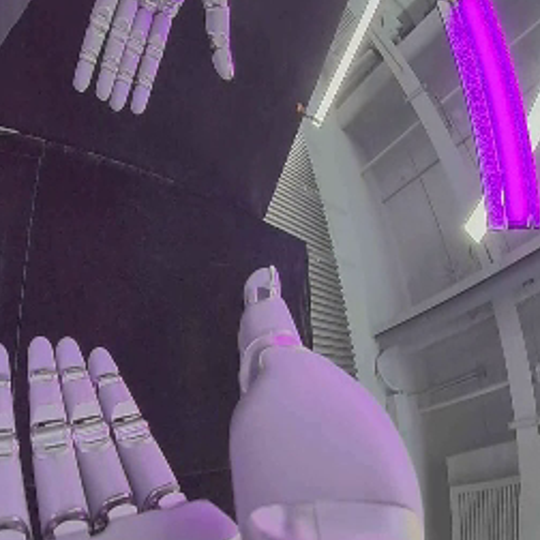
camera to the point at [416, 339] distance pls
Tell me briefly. It's about 2.00 m away.
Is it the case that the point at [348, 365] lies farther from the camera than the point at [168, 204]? yes
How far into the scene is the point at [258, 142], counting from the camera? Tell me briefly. 1.12 m or so.
